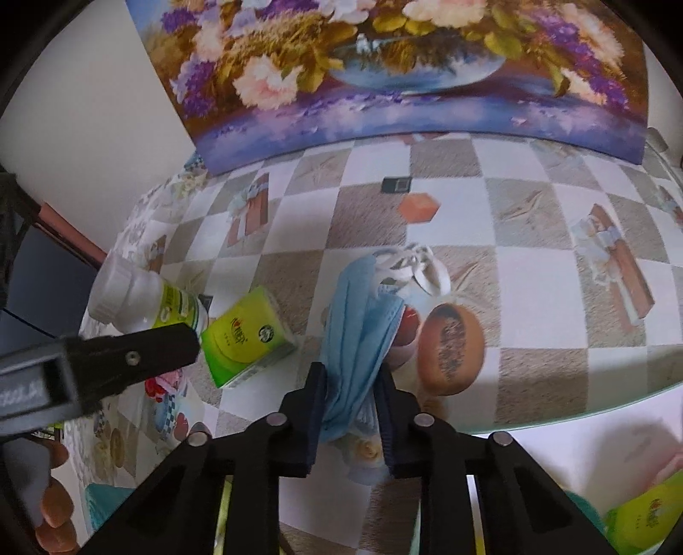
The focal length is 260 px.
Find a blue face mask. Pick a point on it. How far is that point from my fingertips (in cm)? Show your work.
Where the fingertips would meet: pixel (348, 373), depth ≈ 12.9 cm
Blue face mask: pixel (363, 319), depth ≈ 12.2 cm
Ahead = object depth - fingertip depth = 12.2 - 12.9 = -0.7 cm
Right of the fingertips ≈ 0.7 cm
Down from the fingertips ≈ -2.8 cm
Total distance = sqrt(ahead^2 + right^2 + down^2) = sqrt((-0.7)^2 + 0.7^2 + (-2.8)^2) = 3.0 cm
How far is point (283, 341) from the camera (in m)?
0.156
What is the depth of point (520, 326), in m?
0.128
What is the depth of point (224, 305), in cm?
21.2
